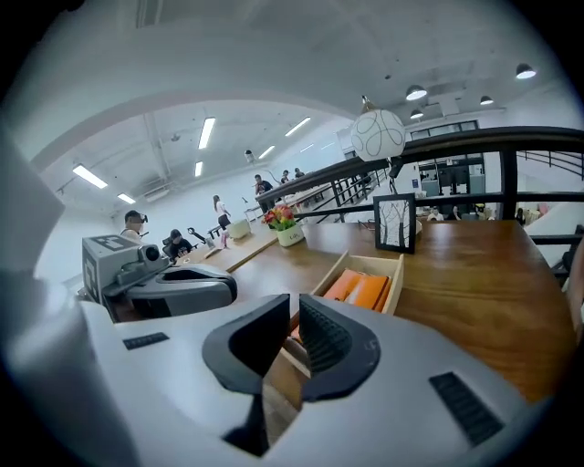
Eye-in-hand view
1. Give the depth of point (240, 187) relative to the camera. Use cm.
about 522.5 cm
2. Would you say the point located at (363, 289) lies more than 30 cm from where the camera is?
no
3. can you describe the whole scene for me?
a gripper with dark fingertips is held over a wooden table, near an open wooden box with orange things inside. there's also a black-framed picture of bare trees, a pot of colourful flowers and another grey and white device on the left. behind that is a bright white room with ceiling lights, dark railings and several people.
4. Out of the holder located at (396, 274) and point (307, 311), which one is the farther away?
the holder located at (396, 274)
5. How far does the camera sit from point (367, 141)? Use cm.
about 24.4 cm
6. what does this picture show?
it's a fisheye view from a gripper reaching toward a wooden box of orange items on a brown table, with people in a bright room behind.
